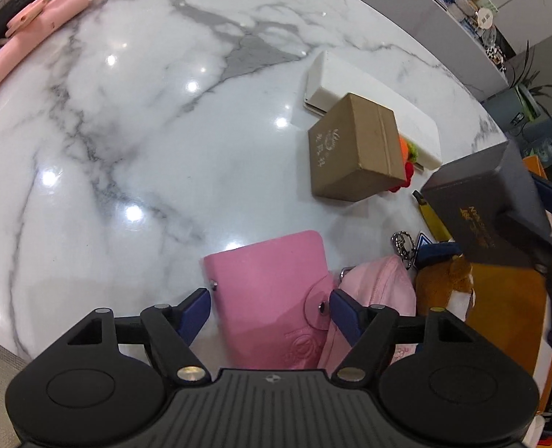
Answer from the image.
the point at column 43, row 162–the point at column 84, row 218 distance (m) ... 0.06
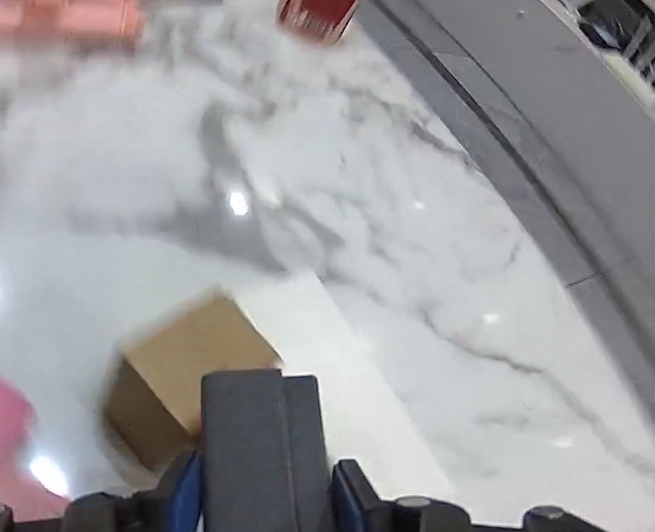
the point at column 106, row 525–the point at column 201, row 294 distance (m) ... 0.26
